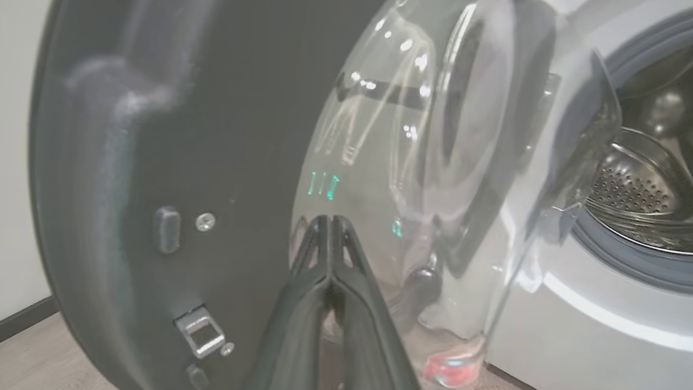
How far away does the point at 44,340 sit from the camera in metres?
0.63

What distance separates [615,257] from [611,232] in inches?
1.52

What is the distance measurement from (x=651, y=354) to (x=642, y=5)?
454 mm

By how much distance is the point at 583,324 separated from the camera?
49.3cm

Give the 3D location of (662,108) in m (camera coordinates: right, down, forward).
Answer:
(0.569, -0.156, 0.576)

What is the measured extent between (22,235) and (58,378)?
11.58 inches

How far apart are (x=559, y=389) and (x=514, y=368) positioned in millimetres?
74

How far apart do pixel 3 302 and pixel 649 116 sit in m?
1.32

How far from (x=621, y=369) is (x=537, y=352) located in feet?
0.38

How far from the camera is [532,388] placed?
60.4cm

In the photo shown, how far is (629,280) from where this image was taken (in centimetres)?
44.9

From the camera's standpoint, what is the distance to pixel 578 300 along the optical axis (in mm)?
494

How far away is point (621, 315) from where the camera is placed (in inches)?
18.58

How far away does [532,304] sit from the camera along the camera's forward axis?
526 millimetres

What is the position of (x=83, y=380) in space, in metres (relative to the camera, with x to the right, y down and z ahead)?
(-0.476, 0.337, 0.576)

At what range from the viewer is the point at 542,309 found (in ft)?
1.71

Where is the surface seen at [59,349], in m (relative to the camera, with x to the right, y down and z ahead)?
(-0.560, 0.303, 0.618)

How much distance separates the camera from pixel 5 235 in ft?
2.02
